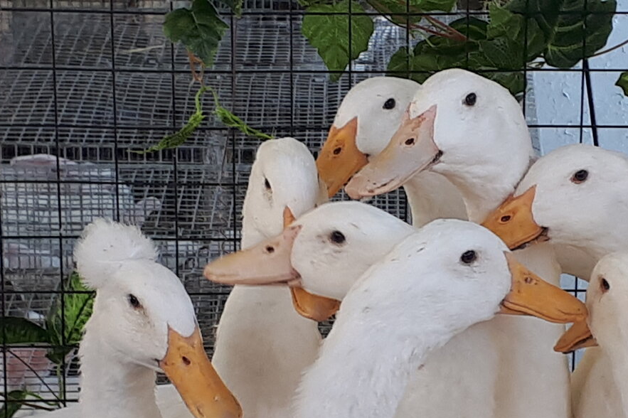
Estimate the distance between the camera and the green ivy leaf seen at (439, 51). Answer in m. ~1.52 metres
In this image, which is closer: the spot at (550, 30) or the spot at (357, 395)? the spot at (357, 395)
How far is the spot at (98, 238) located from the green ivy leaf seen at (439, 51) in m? ~0.36 metres
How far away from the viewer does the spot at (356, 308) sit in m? ~1.13 metres
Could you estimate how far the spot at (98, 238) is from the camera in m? ~1.27 metres
